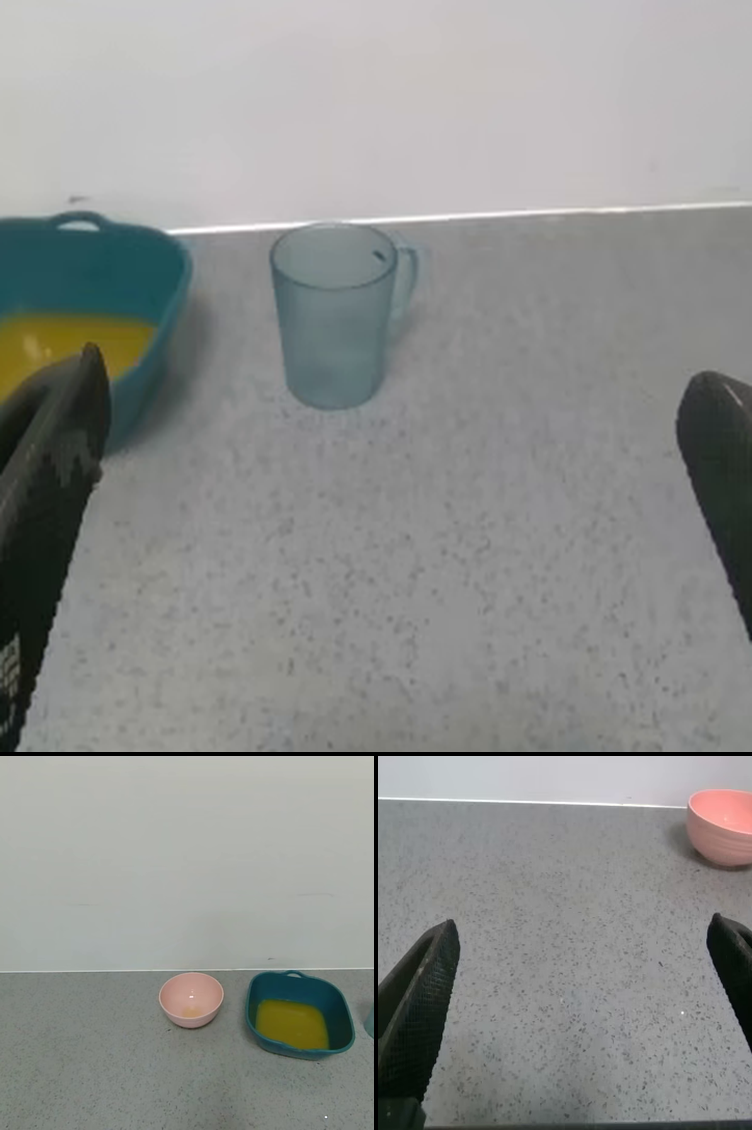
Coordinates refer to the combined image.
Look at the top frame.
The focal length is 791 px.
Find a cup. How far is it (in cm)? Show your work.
Position in the image: (338, 316)
Endpoints: (342, 224), (342, 409)
Size in the image = 409 − 224 = 185 px
Physical size ≈ 12.9 cm
Distance = focal length × physical size / size in the image = 791 × 12.9 / 185 = 55.2 cm
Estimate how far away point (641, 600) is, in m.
0.451
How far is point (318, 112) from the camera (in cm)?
69.9
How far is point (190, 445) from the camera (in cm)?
54.7
